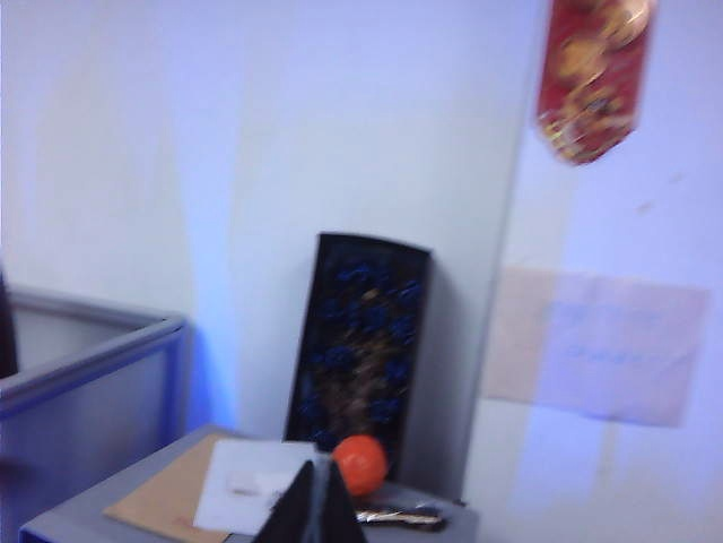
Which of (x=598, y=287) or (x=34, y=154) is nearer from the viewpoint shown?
(x=598, y=287)

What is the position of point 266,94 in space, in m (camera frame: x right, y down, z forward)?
(-0.205, -0.353, 1.038)

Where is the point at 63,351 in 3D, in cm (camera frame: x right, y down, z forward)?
(-67.8, 18.2, 115.1)

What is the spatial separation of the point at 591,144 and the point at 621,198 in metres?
0.09

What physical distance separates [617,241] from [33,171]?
3.992 feet

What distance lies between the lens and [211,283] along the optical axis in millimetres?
1107

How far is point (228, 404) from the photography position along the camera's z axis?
44.19 inches

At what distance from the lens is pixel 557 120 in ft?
2.52

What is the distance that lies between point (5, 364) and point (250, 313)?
431 mm

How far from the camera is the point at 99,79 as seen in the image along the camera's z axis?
1.11 meters

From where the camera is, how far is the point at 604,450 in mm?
792

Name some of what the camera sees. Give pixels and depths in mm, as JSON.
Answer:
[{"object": "orange ball", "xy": [360, 465], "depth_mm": 660}]

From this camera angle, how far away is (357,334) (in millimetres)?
957

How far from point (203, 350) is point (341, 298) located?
14.37 inches

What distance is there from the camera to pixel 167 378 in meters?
1.06

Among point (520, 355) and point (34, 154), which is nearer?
point (520, 355)

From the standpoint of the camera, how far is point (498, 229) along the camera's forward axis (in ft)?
3.18
